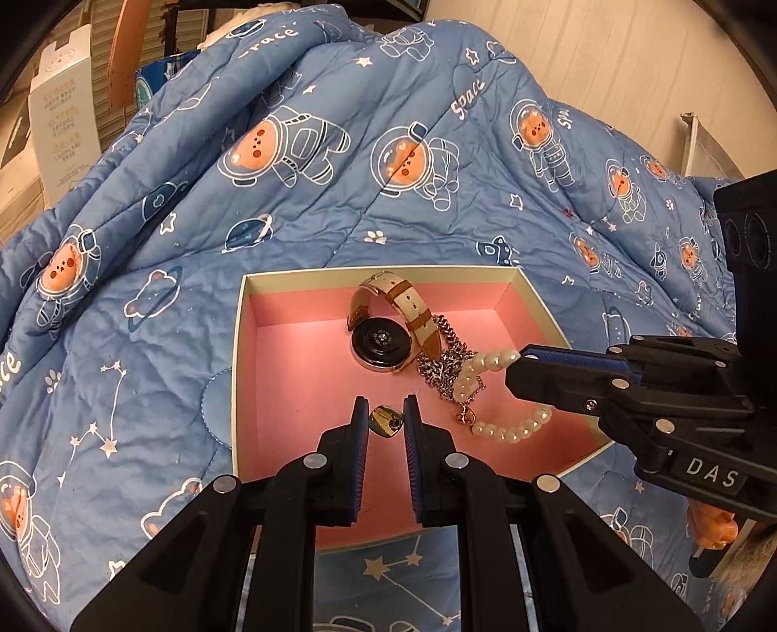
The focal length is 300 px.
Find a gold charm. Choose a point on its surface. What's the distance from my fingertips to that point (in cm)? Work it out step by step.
Where the fingertips would meet: at (387, 405), depth ≈ 13.1 cm
Gold charm: at (387, 420), depth ≈ 13.4 cm
Ahead = object depth - fingertip depth = 13.4 - 13.1 = 0.3 cm
Right of the fingertips ≈ 0.0 cm
Down from the fingertips ≈ 0.8 cm
Distance = √(ahead² + right² + down²) = √(0.3² + 0.0² + 0.8²) = 0.9 cm
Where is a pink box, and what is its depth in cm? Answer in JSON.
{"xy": [297, 380], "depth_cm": 17.8}
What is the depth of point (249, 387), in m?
0.146
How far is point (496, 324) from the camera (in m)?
0.239
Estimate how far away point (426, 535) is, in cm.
13.1
